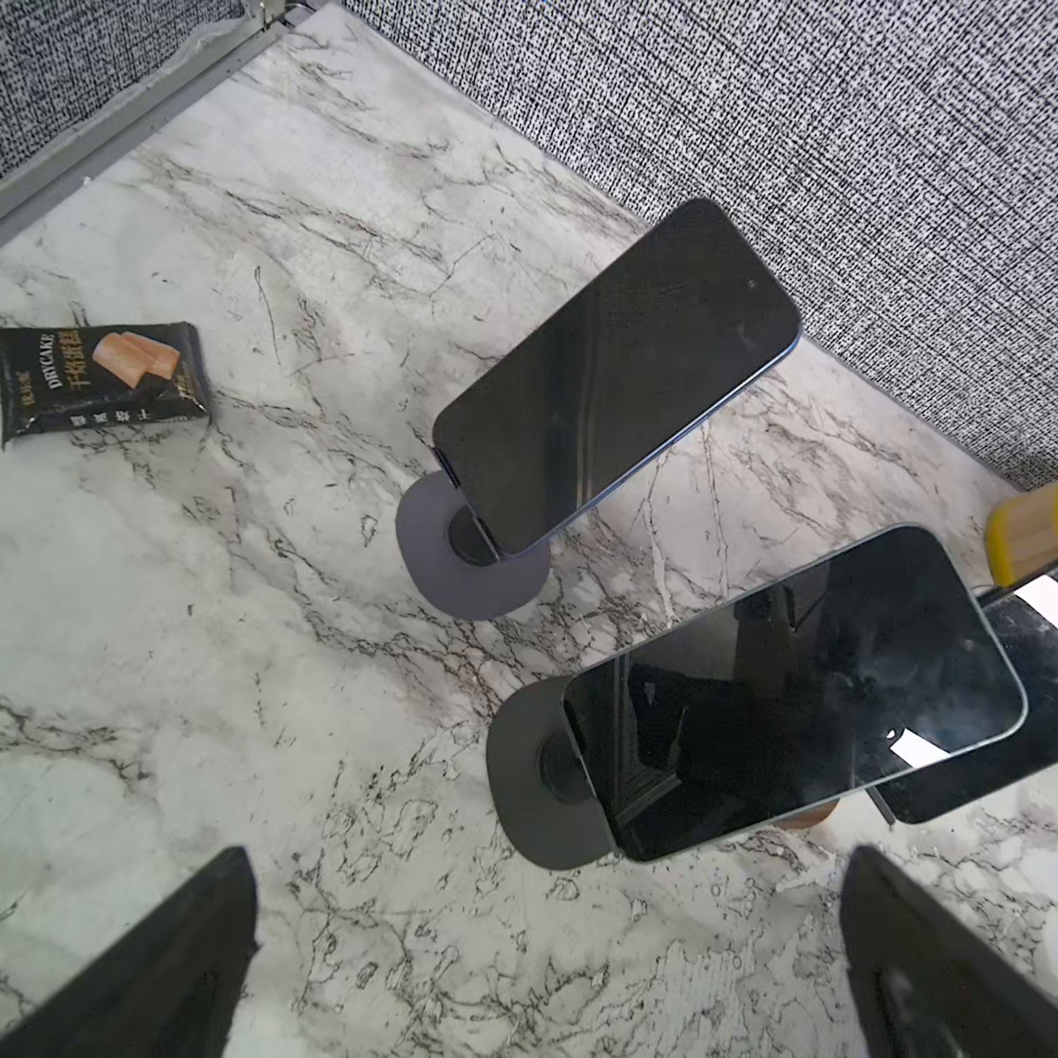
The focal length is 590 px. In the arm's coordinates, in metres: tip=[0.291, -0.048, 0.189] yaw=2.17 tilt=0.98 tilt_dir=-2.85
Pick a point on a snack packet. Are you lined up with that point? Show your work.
Snack packet: pixel (99, 381)
Spot straight below the gripper: (364, 855)
Offset right in the image ≈ -0.133 m
Offset up in the image ≈ 0.170 m
Image right, in the arm's axes = (cos(yaw), sin(yaw)) = (cos(2.17), sin(2.17)) = (-0.564, 0.826)
Image up, in the arm's axes = (-sin(yaw), cos(yaw)) = (-0.826, -0.564)
Move = offset right × image right + offset up × image up = -0.133 × (-0.564, 0.826) + 0.170 × (-0.826, -0.564) = (-0.065, -0.206) m
Target = tip + move = (0.291, -0.048) + (-0.065, -0.206) = (0.226, -0.254) m
Length of the move = √((-0.065)² + (-0.206)²) = 0.216 m
Lined up (within 0.02 m)? 0.216 ≥ 0.02, so no
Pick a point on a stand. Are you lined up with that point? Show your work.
Stand: pixel (535, 798)
Spot straight below the gripper: (364, 855)
Offset right in the image ≈ 0.075 m
Offset up in the image ≈ 0.021 m
Image right, in the arm's axes = (cos(yaw), sin(yaw)) = (cos(2.17), sin(2.17)) = (-0.564, 0.826)
Image up, in the arm's axes = (-sin(yaw), cos(yaw)) = (-0.826, -0.564)
Move = offset right × image right + offset up × image up = 0.075 × (-0.564, 0.826) + 0.021 × (-0.826, -0.564) = (-0.060, 0.050) m
Target = tip + move = (0.291, -0.048) + (-0.060, 0.050) = (0.231, 0.002) m
Length of the move = √((-0.060)² + 0.050²) = 0.078 m
Lined up (within 0.02 m)? 0.078 ≥ 0.02, so no
